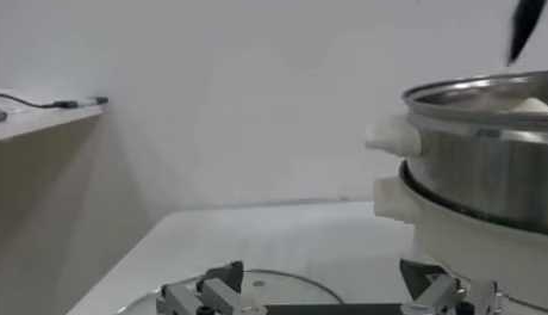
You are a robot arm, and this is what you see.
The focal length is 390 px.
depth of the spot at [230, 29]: 66.1 cm
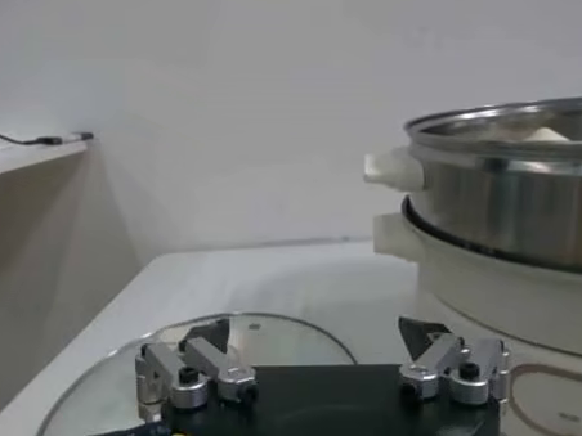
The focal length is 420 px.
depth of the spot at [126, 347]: 47.3 cm
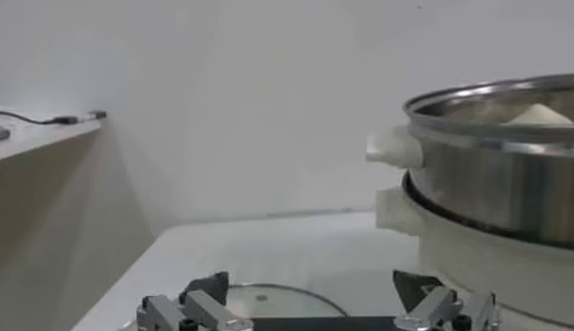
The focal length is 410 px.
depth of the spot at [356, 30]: 65.1 cm
